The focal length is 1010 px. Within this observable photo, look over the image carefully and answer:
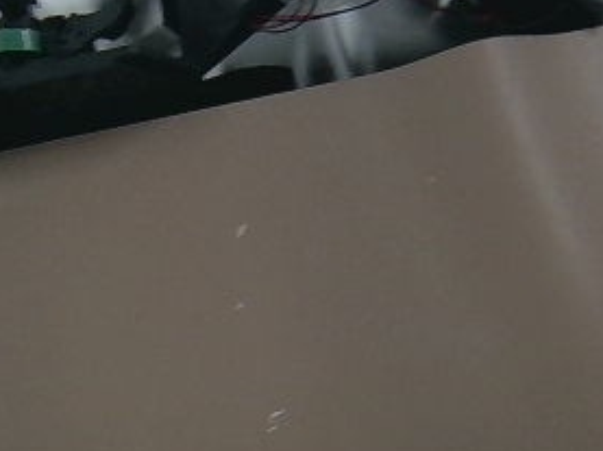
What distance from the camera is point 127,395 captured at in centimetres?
51.3

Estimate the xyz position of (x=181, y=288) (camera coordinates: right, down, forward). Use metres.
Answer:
(-0.063, 0.033, 0.534)

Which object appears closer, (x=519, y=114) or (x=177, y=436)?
(x=177, y=436)

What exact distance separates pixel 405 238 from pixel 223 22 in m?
0.161

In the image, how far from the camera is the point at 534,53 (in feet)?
1.886

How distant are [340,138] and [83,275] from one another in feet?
0.518

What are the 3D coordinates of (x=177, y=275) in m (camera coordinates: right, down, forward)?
(-0.066, 0.027, 0.537)

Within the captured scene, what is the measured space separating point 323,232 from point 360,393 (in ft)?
0.294

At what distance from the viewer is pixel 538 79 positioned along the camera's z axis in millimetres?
570

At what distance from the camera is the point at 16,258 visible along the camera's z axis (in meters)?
0.543

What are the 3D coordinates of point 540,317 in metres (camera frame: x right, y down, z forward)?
(0.122, 0.047, 0.523)

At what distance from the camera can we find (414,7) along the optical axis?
0.629 metres

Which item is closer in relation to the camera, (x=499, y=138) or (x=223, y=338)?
(x=223, y=338)

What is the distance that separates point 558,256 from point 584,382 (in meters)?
0.067

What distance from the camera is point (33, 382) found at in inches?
20.35

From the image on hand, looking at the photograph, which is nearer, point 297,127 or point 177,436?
point 177,436

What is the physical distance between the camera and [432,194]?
1.803 ft

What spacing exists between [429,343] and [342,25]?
21.1cm

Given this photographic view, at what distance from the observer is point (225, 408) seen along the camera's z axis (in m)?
0.509

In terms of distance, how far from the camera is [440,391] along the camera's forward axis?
0.510 metres

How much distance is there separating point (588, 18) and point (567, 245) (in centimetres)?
13.6
